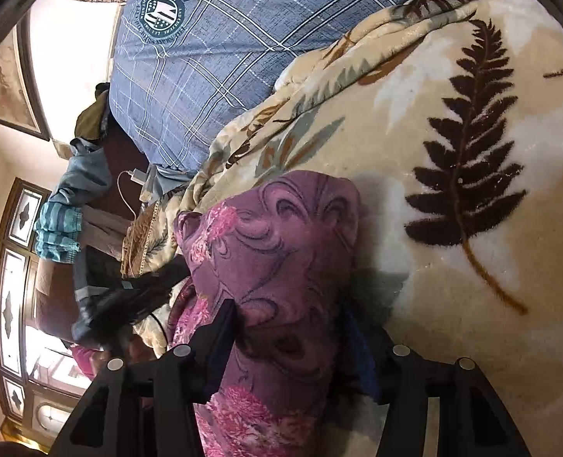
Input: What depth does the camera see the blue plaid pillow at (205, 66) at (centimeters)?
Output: approximately 32.4 centimeters
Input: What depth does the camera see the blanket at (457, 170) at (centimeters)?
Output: approximately 8.9 centimeters
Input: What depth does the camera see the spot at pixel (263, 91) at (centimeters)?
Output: approximately 32.9 centimeters
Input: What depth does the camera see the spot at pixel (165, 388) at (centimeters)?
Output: approximately 5.4 centimeters
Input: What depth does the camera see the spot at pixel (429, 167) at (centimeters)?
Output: approximately 10.4 centimeters
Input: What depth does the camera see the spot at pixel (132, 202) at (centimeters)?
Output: approximately 70.7 centimeters
